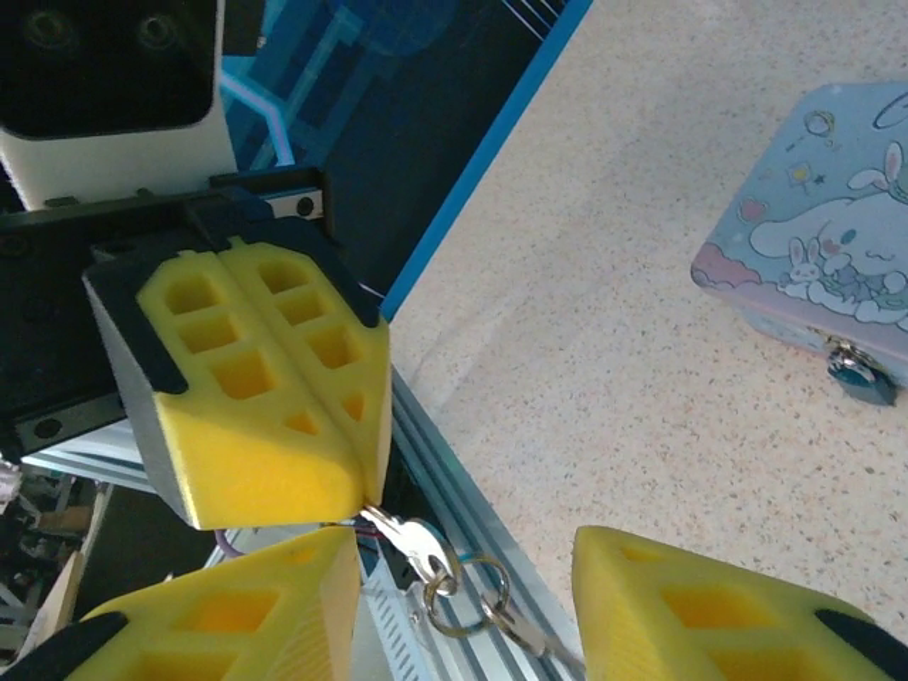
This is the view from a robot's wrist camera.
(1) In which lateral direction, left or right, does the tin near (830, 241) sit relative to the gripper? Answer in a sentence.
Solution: That's right.
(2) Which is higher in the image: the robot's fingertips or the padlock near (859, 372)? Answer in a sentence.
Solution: The padlock near (859, 372) is higher in the image.
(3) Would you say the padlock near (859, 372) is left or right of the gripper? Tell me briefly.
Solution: Right, judging by the image.
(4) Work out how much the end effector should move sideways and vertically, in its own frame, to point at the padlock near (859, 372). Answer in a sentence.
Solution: Move the gripper 19.8 cm to the right and 6.0 cm down.
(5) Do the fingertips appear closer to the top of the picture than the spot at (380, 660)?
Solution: Yes.
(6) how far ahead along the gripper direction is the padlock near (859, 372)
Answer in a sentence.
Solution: That'd be 17.2 cm.
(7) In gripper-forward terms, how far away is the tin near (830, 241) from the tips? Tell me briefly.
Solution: Roughly 19.5 cm ahead of the tips.
